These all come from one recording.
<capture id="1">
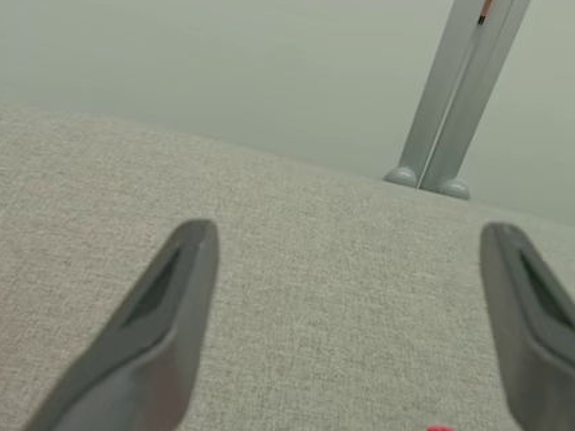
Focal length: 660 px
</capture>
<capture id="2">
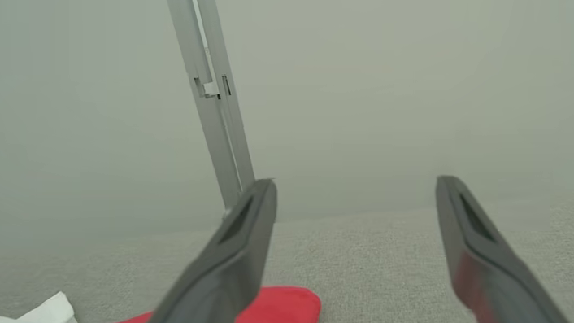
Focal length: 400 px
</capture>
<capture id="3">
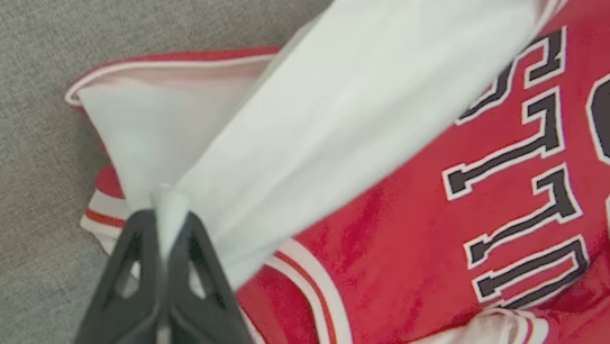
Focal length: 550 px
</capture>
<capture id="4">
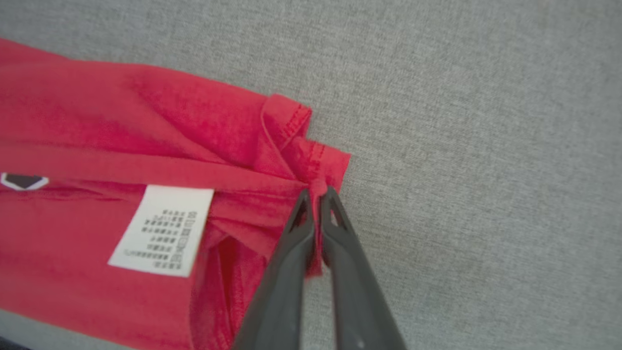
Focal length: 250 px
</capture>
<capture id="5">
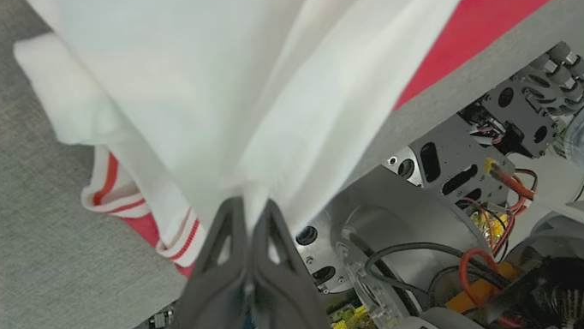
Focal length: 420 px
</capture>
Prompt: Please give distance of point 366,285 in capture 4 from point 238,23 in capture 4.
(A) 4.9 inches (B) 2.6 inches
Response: A

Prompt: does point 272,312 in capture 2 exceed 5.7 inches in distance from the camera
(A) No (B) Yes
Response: B

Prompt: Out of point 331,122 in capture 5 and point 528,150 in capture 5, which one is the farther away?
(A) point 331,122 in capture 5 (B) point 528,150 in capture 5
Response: B

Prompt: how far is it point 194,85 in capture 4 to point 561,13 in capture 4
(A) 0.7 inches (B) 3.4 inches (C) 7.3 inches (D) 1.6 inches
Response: C

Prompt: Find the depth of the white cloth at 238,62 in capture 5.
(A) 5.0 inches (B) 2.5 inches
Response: A

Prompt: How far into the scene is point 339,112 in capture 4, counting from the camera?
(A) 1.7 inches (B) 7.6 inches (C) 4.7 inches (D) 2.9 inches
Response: C

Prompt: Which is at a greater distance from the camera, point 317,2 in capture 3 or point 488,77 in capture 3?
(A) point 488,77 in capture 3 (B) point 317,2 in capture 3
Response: B

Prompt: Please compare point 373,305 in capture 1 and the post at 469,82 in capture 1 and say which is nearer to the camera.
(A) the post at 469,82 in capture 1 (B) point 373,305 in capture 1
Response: B

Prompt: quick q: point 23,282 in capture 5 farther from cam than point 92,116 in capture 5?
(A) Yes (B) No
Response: A

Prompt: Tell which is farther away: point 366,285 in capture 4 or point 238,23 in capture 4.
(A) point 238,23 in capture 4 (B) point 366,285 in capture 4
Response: A

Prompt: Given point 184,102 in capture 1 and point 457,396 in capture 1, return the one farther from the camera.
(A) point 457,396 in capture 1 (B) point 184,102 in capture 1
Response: B

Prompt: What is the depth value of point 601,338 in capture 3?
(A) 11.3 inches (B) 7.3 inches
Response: A

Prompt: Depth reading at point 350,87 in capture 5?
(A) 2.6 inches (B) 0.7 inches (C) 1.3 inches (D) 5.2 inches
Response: D

